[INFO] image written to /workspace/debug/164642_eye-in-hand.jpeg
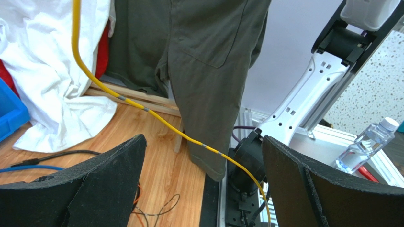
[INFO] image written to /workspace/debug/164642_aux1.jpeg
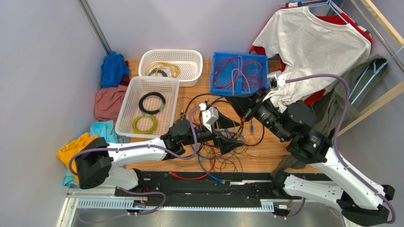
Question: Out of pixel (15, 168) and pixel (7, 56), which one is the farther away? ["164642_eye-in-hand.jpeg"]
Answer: pixel (7, 56)

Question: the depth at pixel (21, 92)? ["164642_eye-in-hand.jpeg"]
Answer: approximately 16.8 inches

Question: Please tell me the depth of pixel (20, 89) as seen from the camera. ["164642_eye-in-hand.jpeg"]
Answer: approximately 16.8 inches

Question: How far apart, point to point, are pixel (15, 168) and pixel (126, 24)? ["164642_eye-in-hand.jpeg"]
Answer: approximately 15.5 inches

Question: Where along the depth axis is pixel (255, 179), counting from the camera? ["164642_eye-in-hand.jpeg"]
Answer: approximately 15.4 inches

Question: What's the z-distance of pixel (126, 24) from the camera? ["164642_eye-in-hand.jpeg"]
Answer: approximately 21.3 inches

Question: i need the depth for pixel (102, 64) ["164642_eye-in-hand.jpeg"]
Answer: approximately 22.2 inches

